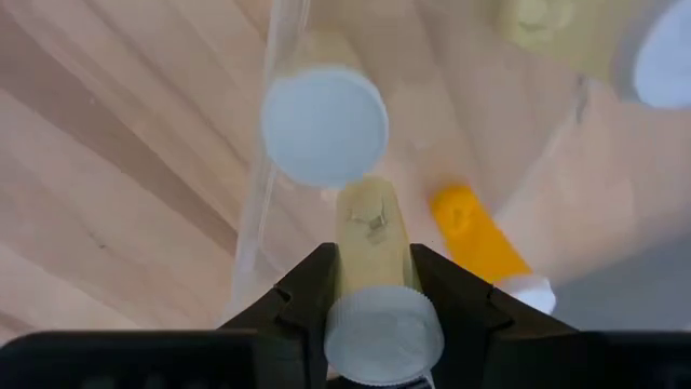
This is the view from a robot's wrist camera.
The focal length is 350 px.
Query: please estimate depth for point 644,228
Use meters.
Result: 0.204m
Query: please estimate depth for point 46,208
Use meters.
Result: 0.153m
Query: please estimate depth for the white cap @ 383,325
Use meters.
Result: 0.074m
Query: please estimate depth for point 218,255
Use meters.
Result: 0.180m
